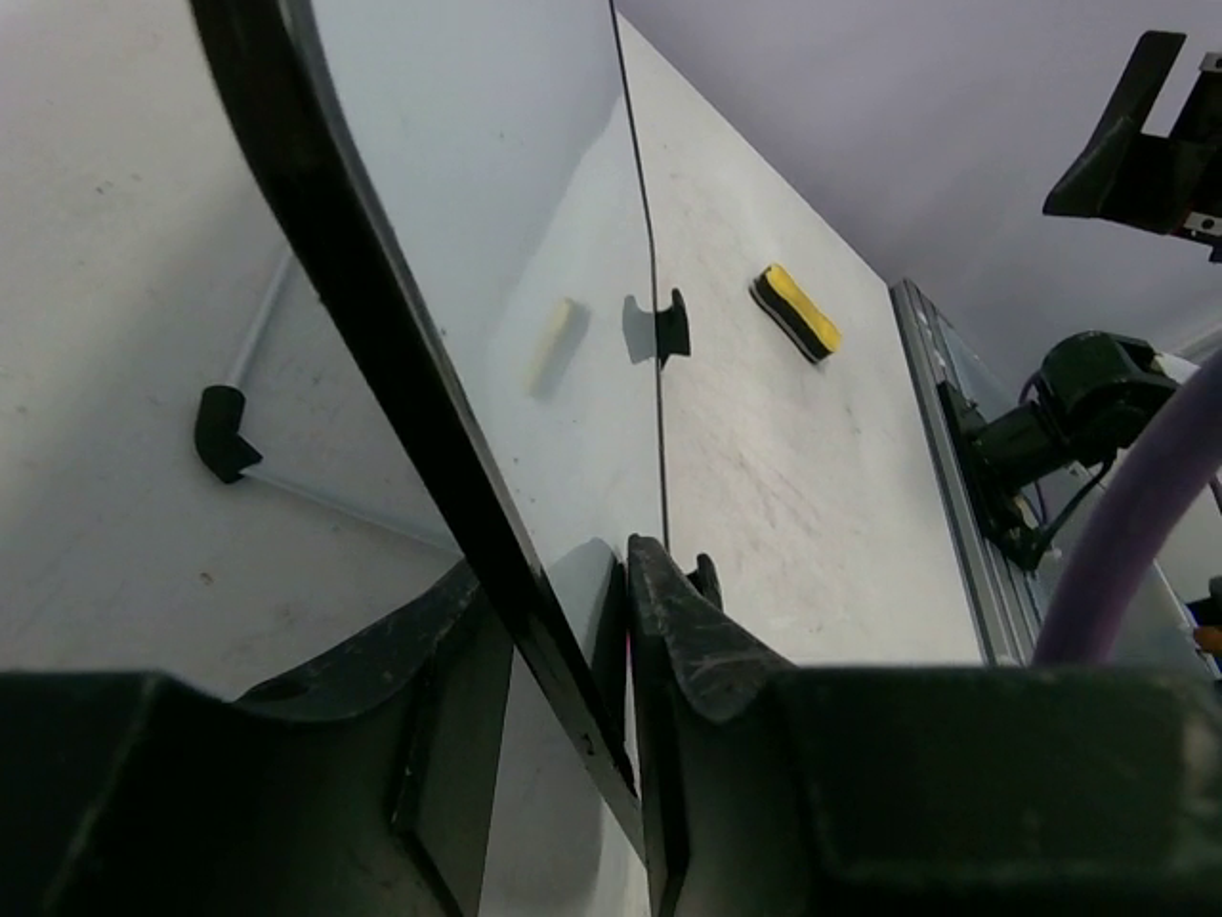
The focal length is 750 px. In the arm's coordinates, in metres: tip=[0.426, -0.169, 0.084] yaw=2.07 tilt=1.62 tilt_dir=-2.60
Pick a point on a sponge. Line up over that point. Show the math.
Sponge: at (774, 287)
Where the gripper would land: (399, 682)
Error right in the image ≈ 0.196 m
Error up in the image ≈ 0.339 m
Image right, in the arm's axes = (cos(yaw), sin(yaw)) = (cos(2.07), sin(2.07)) = (-0.479, 0.878)
Image up, in the arm's axes = (-sin(yaw), cos(yaw)) = (-0.878, -0.479)
Move = error right × image right + error up × image up = 0.196 × (-0.479, 0.878) + 0.339 × (-0.878, -0.479) = (-0.392, 0.010) m
New position = tip + move = (0.426, -0.169) + (-0.392, 0.010) = (0.034, -0.159) m
Length of the move = √((-0.392)² + 0.010²) = 0.392 m
Lined up before moving (within 0.02 m)? 0.392 ≥ 0.02, so no
